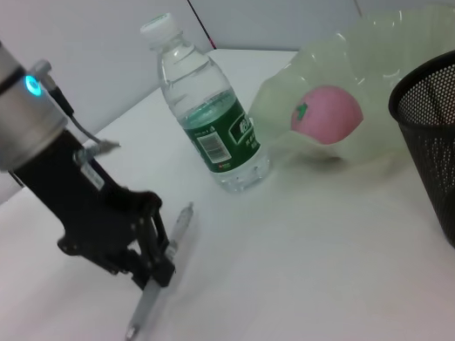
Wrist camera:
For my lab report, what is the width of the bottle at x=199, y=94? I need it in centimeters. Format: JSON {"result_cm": 5.7}
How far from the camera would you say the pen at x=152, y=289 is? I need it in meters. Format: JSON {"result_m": 0.426}
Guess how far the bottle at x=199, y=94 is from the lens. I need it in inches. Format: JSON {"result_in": 18.4}
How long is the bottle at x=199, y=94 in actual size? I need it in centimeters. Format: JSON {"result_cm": 17.9}
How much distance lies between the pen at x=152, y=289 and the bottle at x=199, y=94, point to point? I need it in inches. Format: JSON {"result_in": 6.6}
